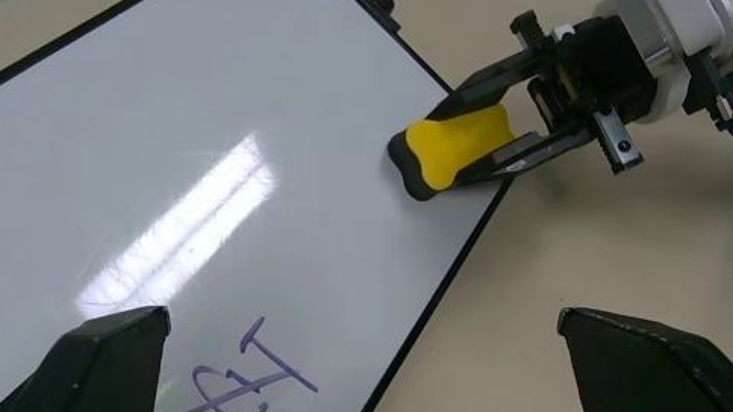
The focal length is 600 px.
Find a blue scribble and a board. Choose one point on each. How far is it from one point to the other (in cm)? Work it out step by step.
Blue scribble: pixel (246, 387), depth ≈ 23.7 cm
Board: pixel (182, 156), depth ≈ 26.0 cm
Difference in the image plane ≈ 10.1 cm
Depth difference = 26.0 - 23.7 = 2.3 cm
Distance = √(difference in the image plane² + depth difference²) = √(10.1² + 2.3²) = 10.4 cm
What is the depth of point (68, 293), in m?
0.217
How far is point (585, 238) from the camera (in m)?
0.336
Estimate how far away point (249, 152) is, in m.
0.278
